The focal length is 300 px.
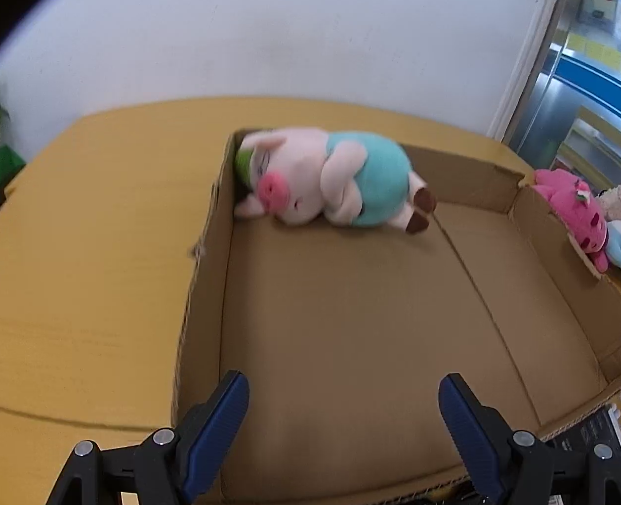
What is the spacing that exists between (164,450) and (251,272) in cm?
20.9

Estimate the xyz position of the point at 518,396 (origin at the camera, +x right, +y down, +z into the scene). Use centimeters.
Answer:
(18.4, 12.4, 20.1)

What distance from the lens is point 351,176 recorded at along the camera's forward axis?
0.267 m

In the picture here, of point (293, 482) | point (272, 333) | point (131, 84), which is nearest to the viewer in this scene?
point (293, 482)

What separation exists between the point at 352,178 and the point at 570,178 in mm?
557

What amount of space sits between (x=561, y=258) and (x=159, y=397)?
492 mm

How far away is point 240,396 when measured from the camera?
9.9 centimetres

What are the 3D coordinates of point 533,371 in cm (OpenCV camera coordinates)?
(21.7, 11.1, 22.2)

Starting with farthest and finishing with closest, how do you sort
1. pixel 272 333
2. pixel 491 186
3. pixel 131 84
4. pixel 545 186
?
pixel 131 84, pixel 545 186, pixel 491 186, pixel 272 333

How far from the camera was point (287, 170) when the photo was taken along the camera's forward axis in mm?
261

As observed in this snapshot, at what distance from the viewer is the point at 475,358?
0.747 ft

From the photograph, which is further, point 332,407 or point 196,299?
point 332,407

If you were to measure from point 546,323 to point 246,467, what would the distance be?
0.345 m

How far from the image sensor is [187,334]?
137mm

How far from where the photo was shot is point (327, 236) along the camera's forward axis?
0.319 metres

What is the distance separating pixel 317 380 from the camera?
0.664 ft

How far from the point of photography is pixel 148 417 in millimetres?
168

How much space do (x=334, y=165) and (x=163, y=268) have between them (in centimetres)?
18.4

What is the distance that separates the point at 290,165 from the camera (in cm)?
26.0

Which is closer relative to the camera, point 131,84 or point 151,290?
point 151,290

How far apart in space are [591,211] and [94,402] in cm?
70.7

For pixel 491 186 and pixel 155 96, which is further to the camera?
pixel 155 96

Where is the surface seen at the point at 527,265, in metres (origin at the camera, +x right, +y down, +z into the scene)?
(0.300, 0.009, 0.345)
